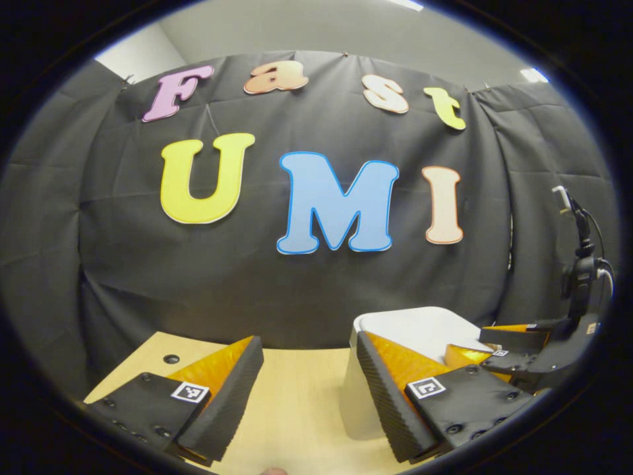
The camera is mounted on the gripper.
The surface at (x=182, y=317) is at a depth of 51.9 cm.
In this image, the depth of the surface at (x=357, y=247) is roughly 52.9 cm.
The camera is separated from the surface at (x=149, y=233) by 47.4 cm.
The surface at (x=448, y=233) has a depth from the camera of 53.3 cm.
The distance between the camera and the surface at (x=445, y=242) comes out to 53.7 cm.
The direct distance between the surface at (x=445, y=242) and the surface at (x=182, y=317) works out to 84.0 cm.
